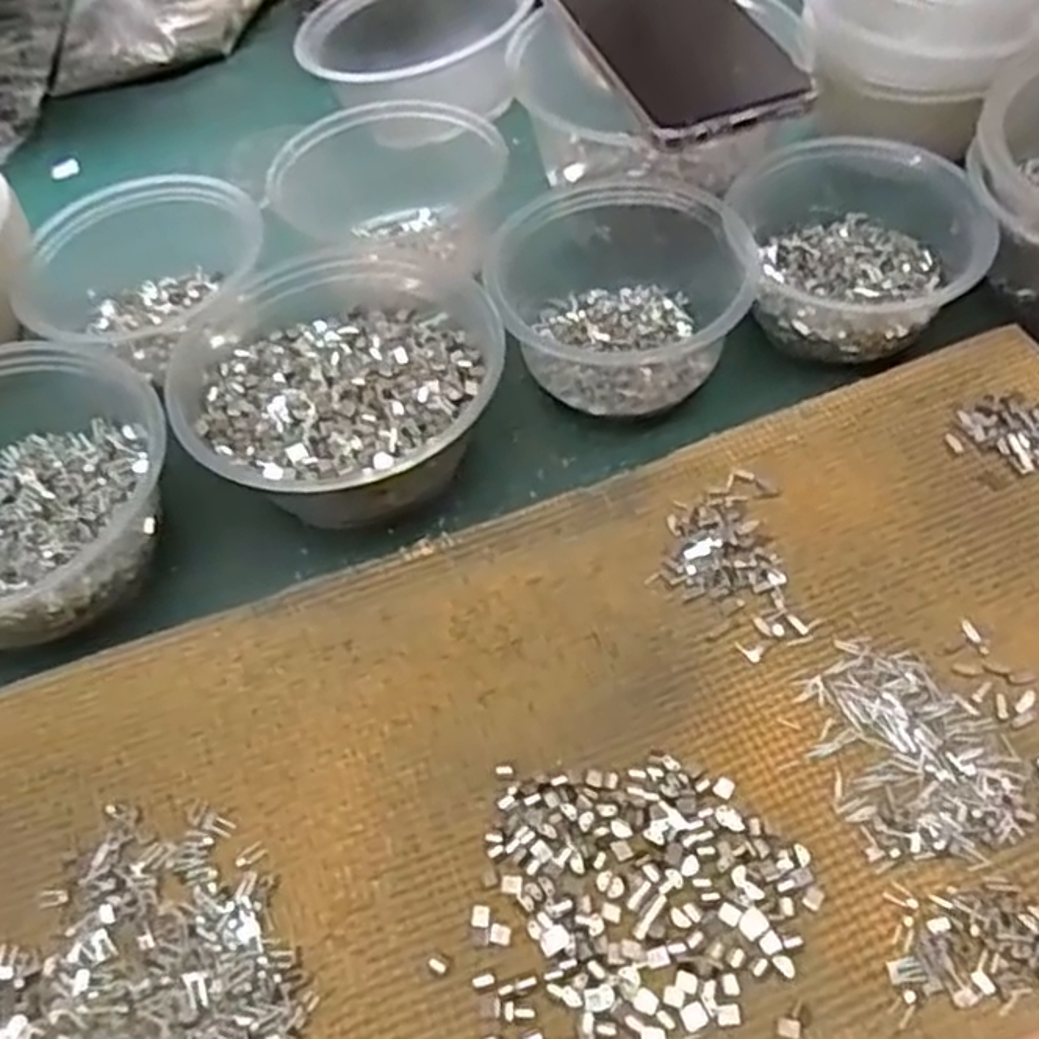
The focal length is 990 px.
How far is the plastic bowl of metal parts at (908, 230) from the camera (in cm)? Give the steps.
Edge pixels: (741, 218), (995, 220)
Actual size ≈ 11.7 cm
Apparent size = √((995 − 741)² + (220 − 218)²) = 254 px
Depth = focal length × actual size ÷ apparent size = 990 × 11.7 ÷ 254 = 45.6 cm
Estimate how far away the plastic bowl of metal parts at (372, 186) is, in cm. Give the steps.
Edge pixels: (268, 170), (491, 217)
Actual size ≈ 11.8 cm
Apparent size = √((491 − 268)² + (217 − 170)²) = 228 px
Depth = focal length × actual size ÷ apparent size = 990 × 11.8 ÷ 228 = 51.2 cm
